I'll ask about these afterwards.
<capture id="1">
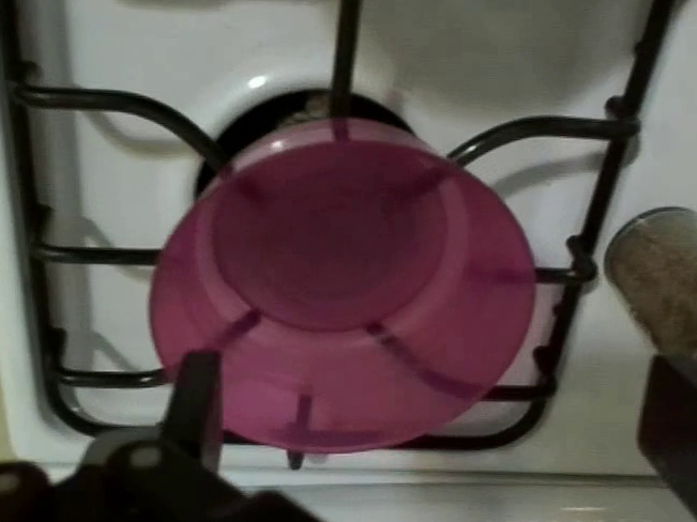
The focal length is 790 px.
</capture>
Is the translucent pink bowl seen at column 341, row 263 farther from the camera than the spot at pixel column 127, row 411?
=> nope
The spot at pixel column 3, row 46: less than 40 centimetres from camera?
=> yep
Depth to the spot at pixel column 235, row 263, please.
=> about 28.3 centimetres
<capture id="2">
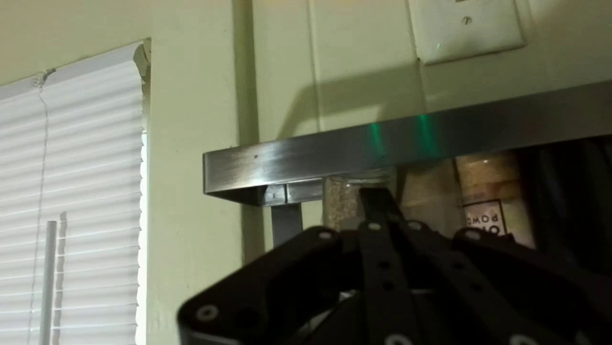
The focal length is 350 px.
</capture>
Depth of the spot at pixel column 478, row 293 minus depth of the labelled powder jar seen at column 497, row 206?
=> about -10.9 centimetres
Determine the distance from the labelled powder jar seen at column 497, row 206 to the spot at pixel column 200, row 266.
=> about 21.0 centimetres
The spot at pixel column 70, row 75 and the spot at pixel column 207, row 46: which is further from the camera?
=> the spot at pixel column 70, row 75
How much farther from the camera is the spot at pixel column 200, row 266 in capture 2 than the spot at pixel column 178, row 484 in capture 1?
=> 16.5 centimetres
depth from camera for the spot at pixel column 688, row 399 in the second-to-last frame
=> about 14.6 centimetres
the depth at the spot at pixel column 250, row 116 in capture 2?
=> about 29.8 centimetres
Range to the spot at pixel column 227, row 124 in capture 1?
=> about 31.1 centimetres
